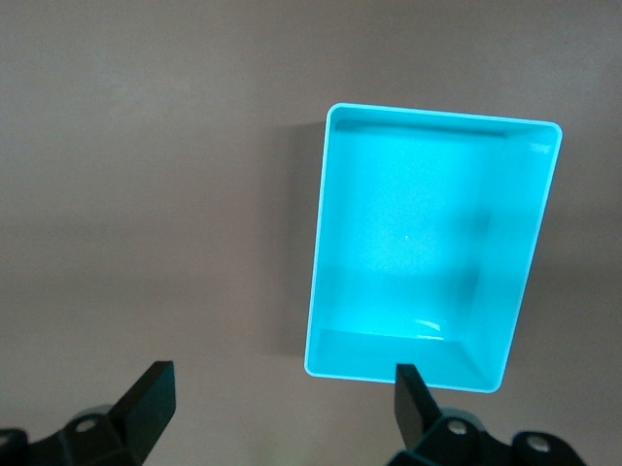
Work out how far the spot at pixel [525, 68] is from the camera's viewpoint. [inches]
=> 16.0
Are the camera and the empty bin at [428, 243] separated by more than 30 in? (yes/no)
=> No.
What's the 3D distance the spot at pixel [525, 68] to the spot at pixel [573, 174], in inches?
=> 5.4
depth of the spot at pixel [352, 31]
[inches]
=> 15.8
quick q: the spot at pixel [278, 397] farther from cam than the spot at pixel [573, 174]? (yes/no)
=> Yes.
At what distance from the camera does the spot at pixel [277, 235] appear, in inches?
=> 18.4
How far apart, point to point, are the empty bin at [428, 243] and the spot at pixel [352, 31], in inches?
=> 10.3
